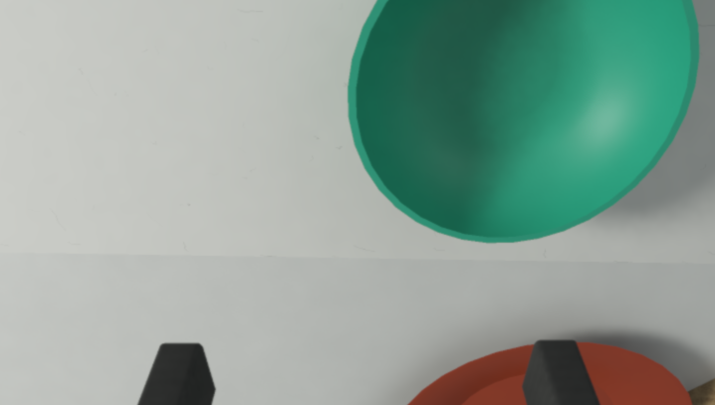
Relative to the camera, the bowl near (519,97) sits at a depth of 0.227 m.
The depth of pixel (450,156) is 0.236 m.
The scene depth at pixel (504,58) is 0.218 m.
The bowl near (519,97) and pixel (464,78) sit about 0.026 m from each other.
The scene depth at pixel (464,78) is 0.223 m.
The actual distance between pixel (279,222) and pixel (504,58) is close to 0.130 m.
The distance between the lens and pixel (279,222) is 0.266 m.
